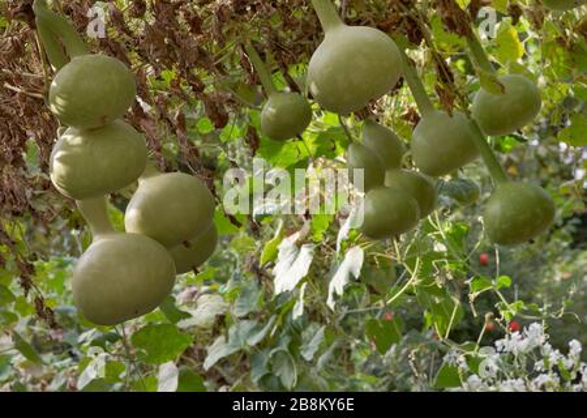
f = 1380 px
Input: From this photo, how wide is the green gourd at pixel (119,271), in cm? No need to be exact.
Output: 19 centimetres
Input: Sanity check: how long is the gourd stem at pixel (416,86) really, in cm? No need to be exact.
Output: 12 centimetres
